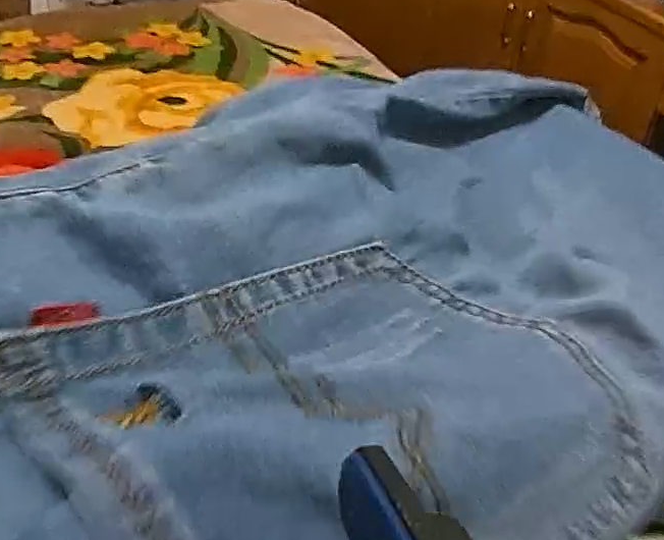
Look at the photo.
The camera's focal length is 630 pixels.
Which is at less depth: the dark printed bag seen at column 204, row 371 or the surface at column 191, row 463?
I can't see the dark printed bag here.
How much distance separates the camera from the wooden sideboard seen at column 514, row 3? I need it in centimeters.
139.1 centimeters.
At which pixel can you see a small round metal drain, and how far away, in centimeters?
I can't answer that: there isn't a small round metal drain in the photo.
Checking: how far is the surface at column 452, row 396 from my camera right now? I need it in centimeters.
16.3 centimeters.
